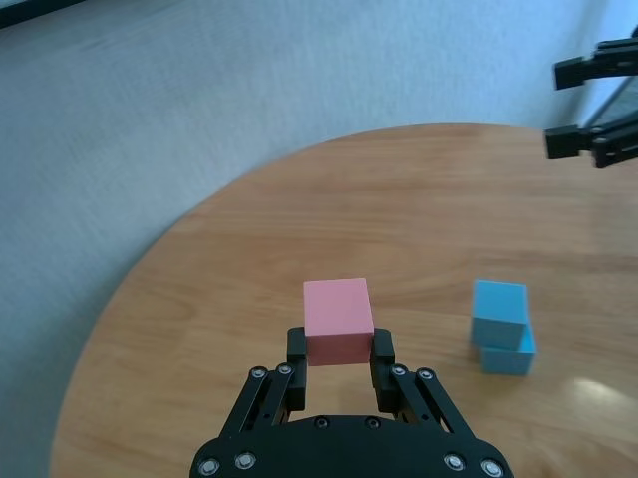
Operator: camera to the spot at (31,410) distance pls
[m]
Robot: Roughly 0.448 m from the viewpoint.
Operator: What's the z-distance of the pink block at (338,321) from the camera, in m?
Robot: 0.173 m from the camera.
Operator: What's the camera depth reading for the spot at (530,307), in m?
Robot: Around 0.297 m.
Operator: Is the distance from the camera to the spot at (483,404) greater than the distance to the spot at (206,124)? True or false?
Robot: false
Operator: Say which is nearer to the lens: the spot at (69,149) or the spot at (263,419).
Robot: The spot at (263,419), I think.
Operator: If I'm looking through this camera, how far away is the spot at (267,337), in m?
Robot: Its depth is about 0.330 m.
